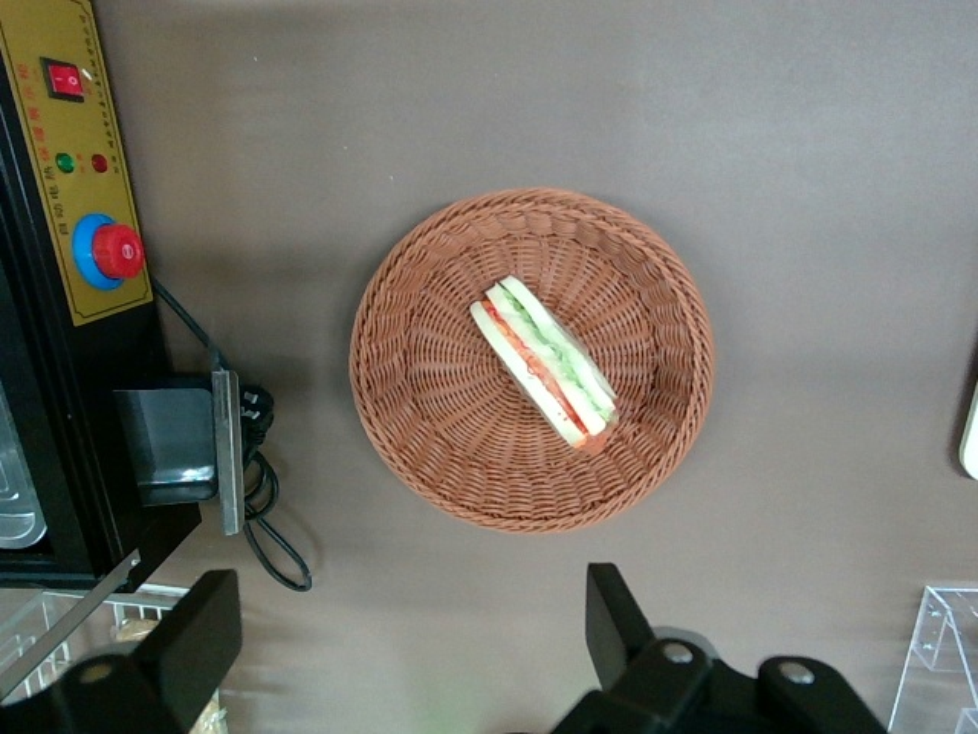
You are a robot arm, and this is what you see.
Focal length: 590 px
1. Horizontally in the image, which side of the gripper is the sandwich at (547, 363) on?
right
2. What is the camera-frame offset (left/right, up/down, forward/back) of the round reddish-brown woven basket at (450, 421) relative to the sandwich at (547, 363)? [metres] Use signs: + is right and up and forward.
[-0.079, -0.051, 0.105]
